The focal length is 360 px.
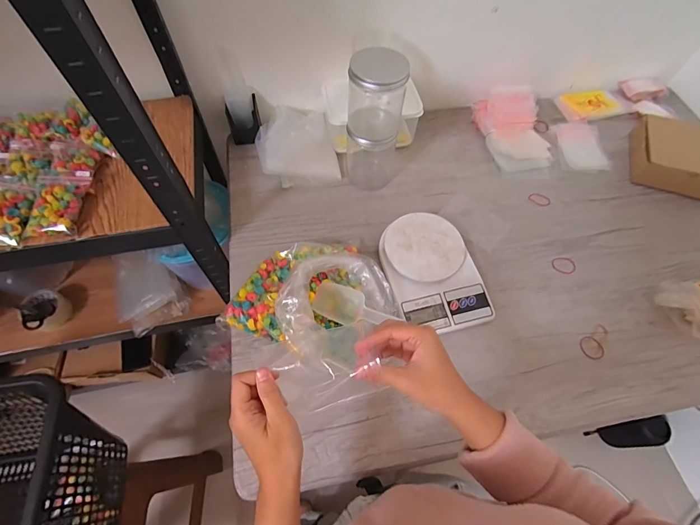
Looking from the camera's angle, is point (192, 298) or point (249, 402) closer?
point (249, 402)

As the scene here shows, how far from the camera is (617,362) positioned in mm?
554

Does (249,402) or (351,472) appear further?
(351,472)

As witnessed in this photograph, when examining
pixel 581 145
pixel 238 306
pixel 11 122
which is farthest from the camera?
pixel 581 145

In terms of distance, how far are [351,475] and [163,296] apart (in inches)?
23.27

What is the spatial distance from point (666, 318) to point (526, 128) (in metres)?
0.442

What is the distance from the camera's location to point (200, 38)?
636 millimetres

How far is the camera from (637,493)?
1.107 metres

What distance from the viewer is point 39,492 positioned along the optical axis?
431mm

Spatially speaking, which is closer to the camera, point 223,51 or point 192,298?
point 223,51

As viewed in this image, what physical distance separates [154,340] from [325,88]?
902 millimetres

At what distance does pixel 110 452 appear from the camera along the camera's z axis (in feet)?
2.088

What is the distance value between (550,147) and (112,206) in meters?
0.822

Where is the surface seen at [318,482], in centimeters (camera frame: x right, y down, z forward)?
(-4.0, 28.3, 46.3)

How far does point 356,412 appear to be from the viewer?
1.671ft

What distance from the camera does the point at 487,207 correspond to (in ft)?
2.301

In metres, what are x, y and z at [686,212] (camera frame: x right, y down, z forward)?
(0.634, -0.094, 0.677)

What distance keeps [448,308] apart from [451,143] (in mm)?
404

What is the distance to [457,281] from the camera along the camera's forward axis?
58.9 centimetres

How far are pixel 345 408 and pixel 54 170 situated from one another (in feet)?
1.928

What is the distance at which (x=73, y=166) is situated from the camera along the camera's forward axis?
57.5 centimetres

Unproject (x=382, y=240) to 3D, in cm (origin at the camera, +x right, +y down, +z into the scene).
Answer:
(5.7, -3.7, 62.0)

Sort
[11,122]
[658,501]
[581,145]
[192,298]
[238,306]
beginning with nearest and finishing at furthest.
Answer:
[238,306] < [11,122] < [581,145] < [192,298] < [658,501]
